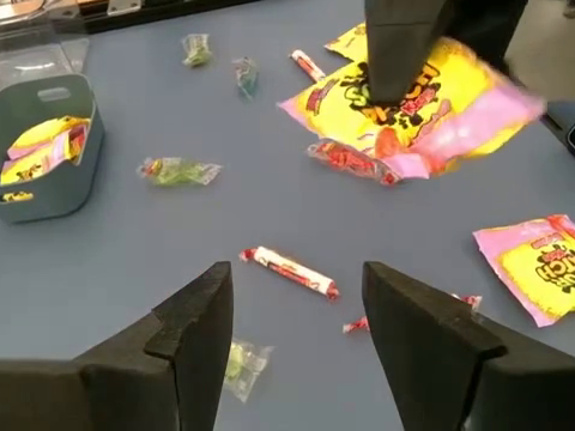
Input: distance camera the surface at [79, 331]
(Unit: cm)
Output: 27.6
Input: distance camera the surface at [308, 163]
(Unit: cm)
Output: 36.5
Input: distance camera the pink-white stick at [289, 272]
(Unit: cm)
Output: 28.8
